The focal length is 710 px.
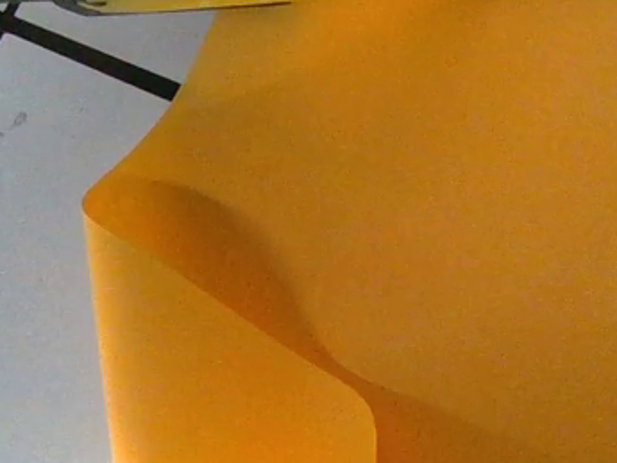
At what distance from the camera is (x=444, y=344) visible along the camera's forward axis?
10.2cm

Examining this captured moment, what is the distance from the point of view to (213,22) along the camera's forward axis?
0.141 m

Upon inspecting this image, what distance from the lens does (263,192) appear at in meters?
0.123

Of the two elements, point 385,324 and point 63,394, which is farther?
point 63,394

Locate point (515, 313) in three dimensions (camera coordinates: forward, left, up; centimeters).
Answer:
(9.9, -3.0, -1.2)

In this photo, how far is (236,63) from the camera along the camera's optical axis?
0.134m

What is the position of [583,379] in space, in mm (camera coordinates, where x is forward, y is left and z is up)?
(93, -38, -20)

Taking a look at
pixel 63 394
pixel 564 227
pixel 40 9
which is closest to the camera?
pixel 564 227

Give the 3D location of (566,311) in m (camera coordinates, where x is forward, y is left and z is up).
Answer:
(0.096, -0.036, -0.011)

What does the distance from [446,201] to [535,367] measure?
0.029 metres

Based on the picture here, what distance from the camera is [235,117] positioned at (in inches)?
5.13

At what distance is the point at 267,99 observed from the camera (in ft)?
0.421

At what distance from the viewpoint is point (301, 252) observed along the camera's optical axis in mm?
116

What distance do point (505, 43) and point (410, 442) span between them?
63 mm

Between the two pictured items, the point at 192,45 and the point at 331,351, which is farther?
the point at 192,45

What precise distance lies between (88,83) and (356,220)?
0.070 meters

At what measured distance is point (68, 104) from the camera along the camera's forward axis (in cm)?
15.2

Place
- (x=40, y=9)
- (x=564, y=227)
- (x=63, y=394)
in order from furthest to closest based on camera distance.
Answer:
(x=40, y=9), (x=63, y=394), (x=564, y=227)

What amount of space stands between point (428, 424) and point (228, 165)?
0.058 m

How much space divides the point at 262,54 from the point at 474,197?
5.0 cm

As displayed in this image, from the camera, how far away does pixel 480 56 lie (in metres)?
0.113

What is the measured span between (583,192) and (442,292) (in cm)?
2.5

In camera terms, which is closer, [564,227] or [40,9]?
[564,227]
